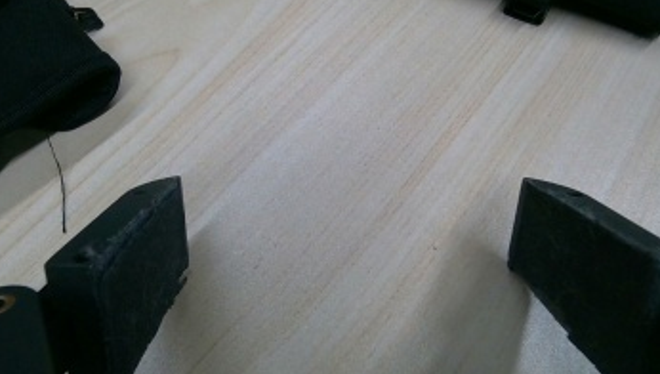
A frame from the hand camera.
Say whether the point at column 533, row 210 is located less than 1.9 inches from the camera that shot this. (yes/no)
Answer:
no
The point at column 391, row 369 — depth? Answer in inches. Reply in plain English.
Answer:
Measured from the camera, the point at column 391, row 369 is 3.8 inches away.
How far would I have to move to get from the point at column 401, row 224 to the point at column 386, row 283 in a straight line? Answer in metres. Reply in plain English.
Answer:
A string stretched from the point at column 401, row 224 to the point at column 386, row 283 would measure 0.016 metres.
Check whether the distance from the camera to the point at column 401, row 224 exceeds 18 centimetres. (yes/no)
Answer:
no
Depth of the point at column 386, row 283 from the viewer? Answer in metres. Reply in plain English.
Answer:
The camera sees the point at column 386, row 283 at a depth of 0.104 metres.
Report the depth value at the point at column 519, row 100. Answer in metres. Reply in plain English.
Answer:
In camera coordinates, the point at column 519, row 100 has a depth of 0.131 metres.
